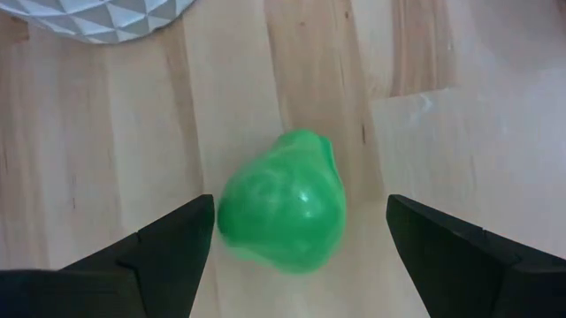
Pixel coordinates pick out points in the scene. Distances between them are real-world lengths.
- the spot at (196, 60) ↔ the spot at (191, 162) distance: 5.2 cm
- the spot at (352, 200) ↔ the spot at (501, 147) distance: 7.1 cm
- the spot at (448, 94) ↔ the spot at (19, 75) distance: 22.3 cm
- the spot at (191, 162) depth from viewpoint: 14.4 cm
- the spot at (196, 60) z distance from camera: 14.7 cm
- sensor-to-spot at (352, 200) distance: 13.4 cm
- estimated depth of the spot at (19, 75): 15.7 cm
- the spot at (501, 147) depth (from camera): 12.8 cm
